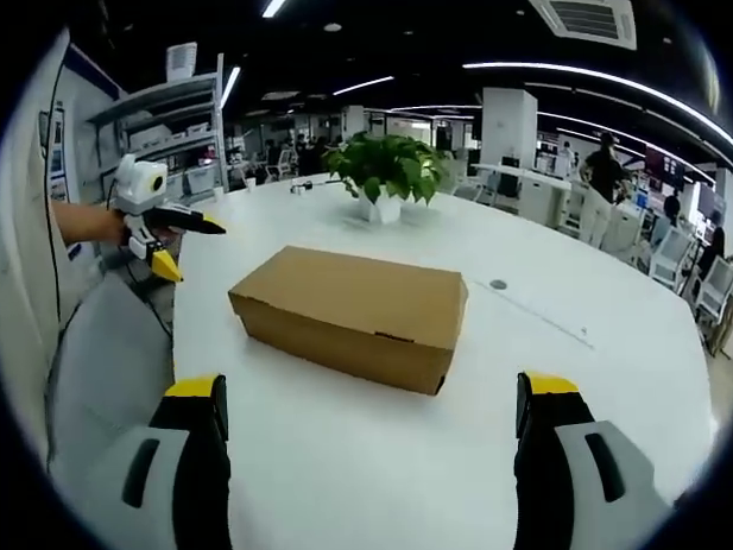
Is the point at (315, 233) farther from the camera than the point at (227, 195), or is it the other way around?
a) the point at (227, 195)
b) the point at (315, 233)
a)
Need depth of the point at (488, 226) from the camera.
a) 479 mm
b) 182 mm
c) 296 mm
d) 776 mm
d)
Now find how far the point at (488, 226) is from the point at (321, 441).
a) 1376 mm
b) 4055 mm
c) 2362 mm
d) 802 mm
d)
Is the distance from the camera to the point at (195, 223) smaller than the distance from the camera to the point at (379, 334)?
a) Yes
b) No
b)
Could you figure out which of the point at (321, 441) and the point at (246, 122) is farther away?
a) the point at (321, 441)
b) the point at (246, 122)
b)
